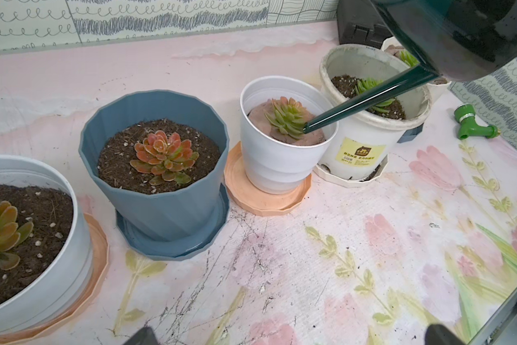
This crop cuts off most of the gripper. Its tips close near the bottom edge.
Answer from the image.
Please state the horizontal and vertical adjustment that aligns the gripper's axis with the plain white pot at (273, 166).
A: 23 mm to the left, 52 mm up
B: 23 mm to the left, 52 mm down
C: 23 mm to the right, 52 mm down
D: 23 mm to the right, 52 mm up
B
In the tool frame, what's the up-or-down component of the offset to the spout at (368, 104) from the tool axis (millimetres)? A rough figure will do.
18 mm up
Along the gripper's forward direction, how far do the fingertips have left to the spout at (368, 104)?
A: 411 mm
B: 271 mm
B
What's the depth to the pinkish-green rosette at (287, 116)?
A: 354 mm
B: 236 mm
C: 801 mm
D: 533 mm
A
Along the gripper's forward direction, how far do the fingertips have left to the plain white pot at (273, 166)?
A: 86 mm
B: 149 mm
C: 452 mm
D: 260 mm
D
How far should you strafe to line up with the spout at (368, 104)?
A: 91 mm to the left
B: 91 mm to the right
B
